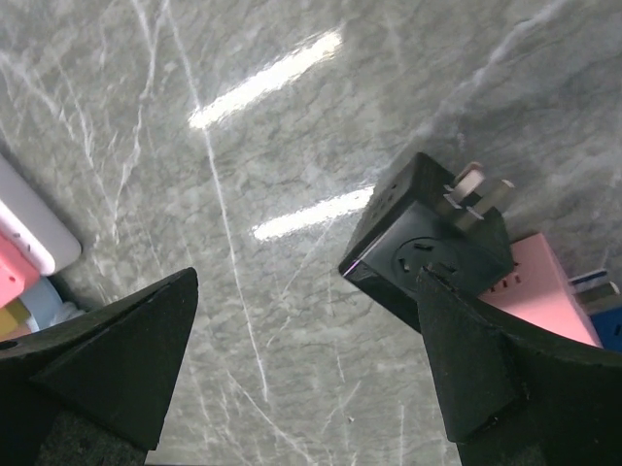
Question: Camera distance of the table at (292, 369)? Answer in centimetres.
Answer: Around 33.2 cm.

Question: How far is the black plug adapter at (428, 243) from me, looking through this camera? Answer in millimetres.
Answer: Around 169 mm.

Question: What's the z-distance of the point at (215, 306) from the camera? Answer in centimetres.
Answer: Around 32.2 cm.

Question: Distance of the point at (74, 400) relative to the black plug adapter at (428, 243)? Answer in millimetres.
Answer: Around 137 mm.

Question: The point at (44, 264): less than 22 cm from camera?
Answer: No.

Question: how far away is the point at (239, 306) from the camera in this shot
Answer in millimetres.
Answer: Around 313 mm.

